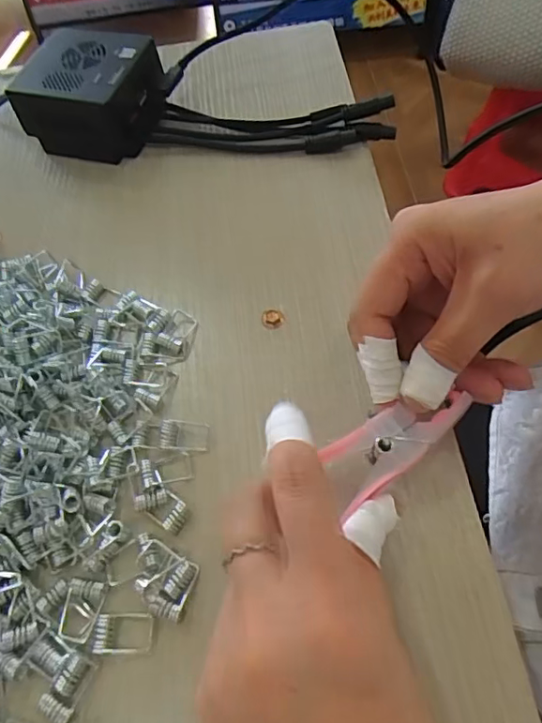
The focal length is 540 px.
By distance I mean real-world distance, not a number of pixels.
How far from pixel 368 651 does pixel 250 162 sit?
0.932 feet

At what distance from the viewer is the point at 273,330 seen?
0.934 ft

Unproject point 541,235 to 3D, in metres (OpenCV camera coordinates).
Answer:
(0.104, -0.049, 0.209)

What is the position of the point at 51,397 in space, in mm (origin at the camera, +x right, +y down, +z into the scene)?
(-109, 17, 268)

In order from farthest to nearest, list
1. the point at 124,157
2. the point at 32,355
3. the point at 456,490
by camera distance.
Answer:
the point at 124,157 > the point at 32,355 > the point at 456,490

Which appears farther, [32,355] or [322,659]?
[32,355]

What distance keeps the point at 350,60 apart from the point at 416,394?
4.890 feet

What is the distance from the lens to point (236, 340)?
28.8cm

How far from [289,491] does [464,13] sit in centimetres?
104.1

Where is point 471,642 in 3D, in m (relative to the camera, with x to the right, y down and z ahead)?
(0.075, 0.105, 0.218)

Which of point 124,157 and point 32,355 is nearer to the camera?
point 32,355

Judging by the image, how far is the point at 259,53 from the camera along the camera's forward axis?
1.301 ft

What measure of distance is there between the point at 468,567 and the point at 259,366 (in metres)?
0.13

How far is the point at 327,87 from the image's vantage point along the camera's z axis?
390 millimetres

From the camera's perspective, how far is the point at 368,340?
9.13 inches

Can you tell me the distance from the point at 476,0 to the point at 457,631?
3.406 ft

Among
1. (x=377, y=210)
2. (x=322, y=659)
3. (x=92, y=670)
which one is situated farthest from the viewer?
(x=377, y=210)

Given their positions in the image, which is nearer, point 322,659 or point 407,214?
point 322,659

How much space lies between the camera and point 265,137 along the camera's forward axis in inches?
13.60

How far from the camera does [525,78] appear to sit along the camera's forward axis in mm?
892

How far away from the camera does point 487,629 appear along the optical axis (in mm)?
220

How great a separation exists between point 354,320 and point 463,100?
127.6cm

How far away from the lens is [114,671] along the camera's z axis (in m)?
0.22
